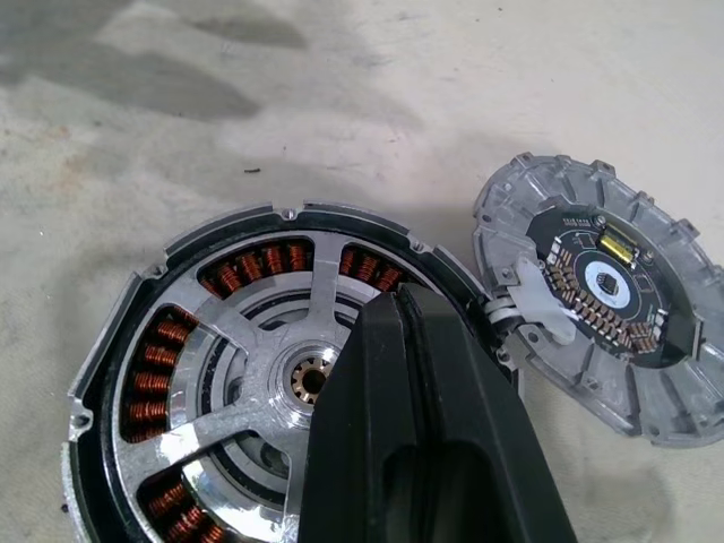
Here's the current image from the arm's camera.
Q1. How far is the motor housing @ (158, 390) located from the lid @ (600, 293)? Measure in cm. Roughly is fine.
A1. 13

Q2. Of the lid @ (600, 293) and the spoked rotor @ (244, 339), is the latter farther from the camera?
A2. no

Q3. Could you check if the surface at (393, 285) is closer to the camera than 5.4 centimetres?
A3. no

Q4. How far does the camera sit from the motor housing @ (158, 390)? Measure in cm. Roughly is fine.
A4. 10

Q5. The surface at (135, 404) or the surface at (449, 110): which one is farther away from the camera?
A5. surface at (449, 110)

Q6. what is distance of the surface at (503, 300) to the camera
Measure in cm. Roughly is fine.
A6. 11

Q7. In this picture, how far from the camera is the surface at (320, 111)? Measure in cm. Roughly is fine.
A7. 18

